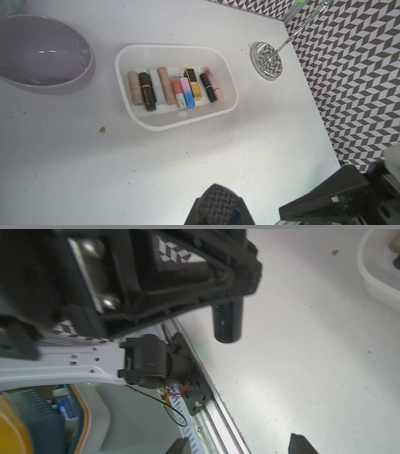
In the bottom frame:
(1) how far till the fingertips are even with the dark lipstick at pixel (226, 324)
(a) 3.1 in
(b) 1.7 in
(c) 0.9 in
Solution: b
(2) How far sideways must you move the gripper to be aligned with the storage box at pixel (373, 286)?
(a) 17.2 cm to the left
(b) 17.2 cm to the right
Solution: b
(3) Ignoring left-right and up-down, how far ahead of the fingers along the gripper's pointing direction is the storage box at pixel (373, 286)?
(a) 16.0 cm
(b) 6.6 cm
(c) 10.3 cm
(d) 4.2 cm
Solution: a
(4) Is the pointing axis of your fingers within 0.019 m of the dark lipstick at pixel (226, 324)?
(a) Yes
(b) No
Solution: b
